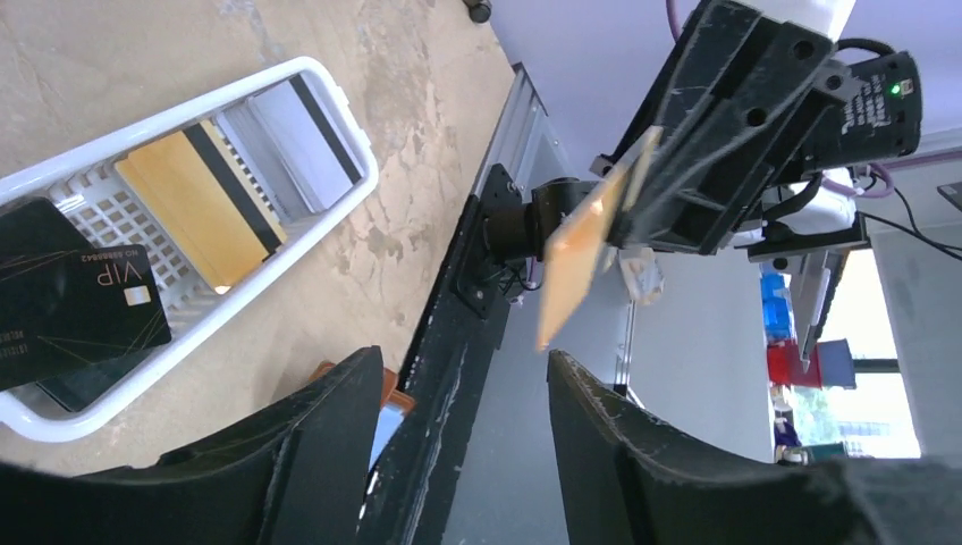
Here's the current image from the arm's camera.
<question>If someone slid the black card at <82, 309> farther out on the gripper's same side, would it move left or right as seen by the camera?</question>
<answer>left</answer>
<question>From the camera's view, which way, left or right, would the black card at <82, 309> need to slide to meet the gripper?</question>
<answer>right</answer>
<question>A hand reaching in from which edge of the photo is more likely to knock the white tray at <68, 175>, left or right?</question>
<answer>left</answer>
